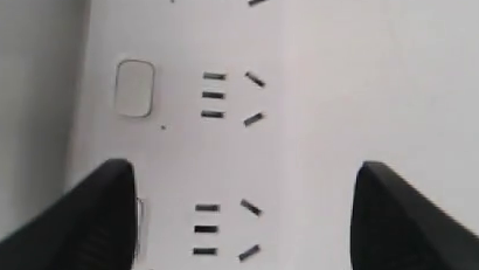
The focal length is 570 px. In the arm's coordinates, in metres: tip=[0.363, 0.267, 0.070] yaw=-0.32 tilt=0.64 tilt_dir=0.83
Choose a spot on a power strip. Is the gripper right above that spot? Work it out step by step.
Power strip: at (181, 89)
Going straight down, the gripper lands at: (184, 221)
Offset right in the picture ≈ -0.002 m
Offset up in the picture ≈ 0.041 m
Picture right, in the arm's axes = (cos(yaw), sin(yaw)) = (cos(-0.32), sin(-0.32)) = (0.949, -0.315)
Picture up, in the arm's axes = (-sin(yaw), cos(yaw)) = (0.315, 0.949)
Move = offset right · picture right + offset up · picture up = -0.002 · (0.949, -0.315) + 0.041 · (0.315, 0.949) = (0.011, 0.040) m
Target = tip + move = (0.363, 0.267) + (0.011, 0.040) = (0.374, 0.307) m
Length of the move = √(0.011² + 0.040²) = 0.041 m
Lined up (within 0.02 m)? 0.041 ≥ 0.02, so no
